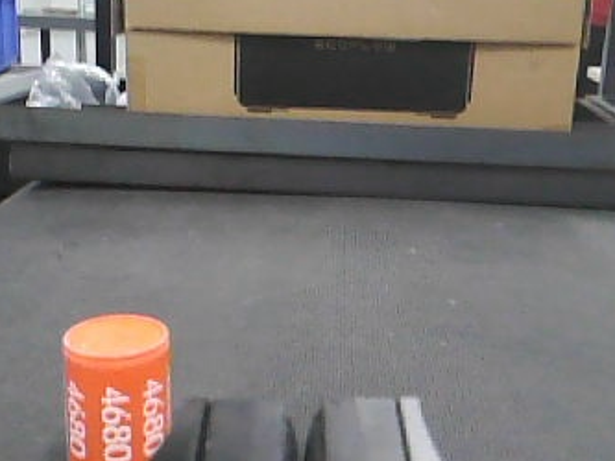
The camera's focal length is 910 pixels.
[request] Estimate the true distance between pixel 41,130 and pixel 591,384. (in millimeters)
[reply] In the real scene, pixel 41,130 and pixel 591,384 are separated by 612 mm, point to point.
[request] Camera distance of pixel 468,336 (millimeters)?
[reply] From the lens, pixel 468,336 is about 615 mm away.
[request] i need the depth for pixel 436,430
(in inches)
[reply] Pixel 436,430 lies at roughly 19.4 in from the camera.
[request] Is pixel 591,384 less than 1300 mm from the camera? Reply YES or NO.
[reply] YES.
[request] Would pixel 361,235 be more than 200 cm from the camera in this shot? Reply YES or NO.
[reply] NO.
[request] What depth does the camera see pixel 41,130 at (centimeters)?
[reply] The depth of pixel 41,130 is 93.2 cm.
